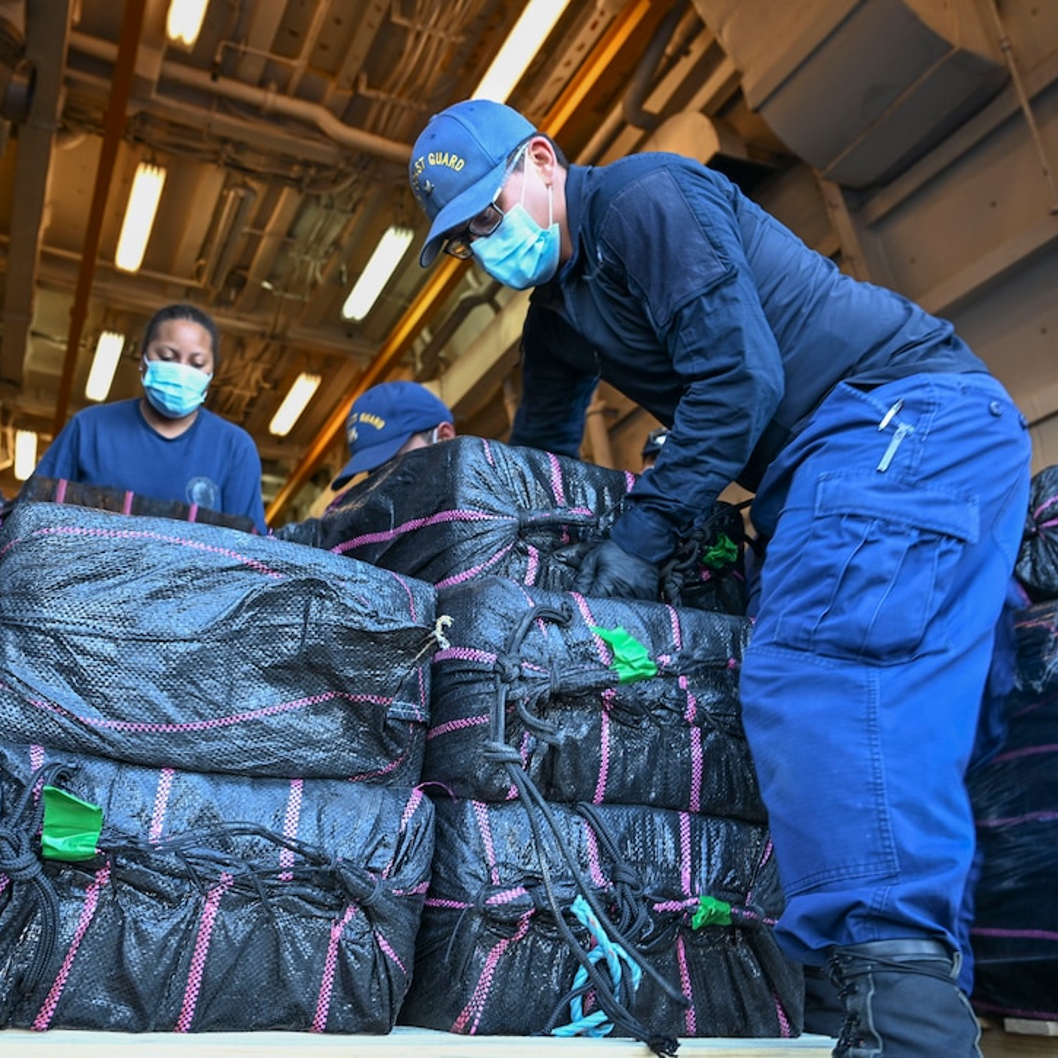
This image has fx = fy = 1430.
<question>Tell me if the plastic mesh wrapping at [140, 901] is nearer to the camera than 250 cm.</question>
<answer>yes</answer>
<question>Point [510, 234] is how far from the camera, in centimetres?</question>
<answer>~207.9 cm</answer>
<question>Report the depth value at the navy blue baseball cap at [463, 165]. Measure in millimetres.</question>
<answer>~2094 mm</answer>
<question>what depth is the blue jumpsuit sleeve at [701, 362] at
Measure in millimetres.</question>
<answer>~1884 mm</answer>
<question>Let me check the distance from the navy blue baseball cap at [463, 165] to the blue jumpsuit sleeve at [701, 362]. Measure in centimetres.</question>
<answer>~48.4 cm</answer>
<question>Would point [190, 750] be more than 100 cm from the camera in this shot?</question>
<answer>yes</answer>
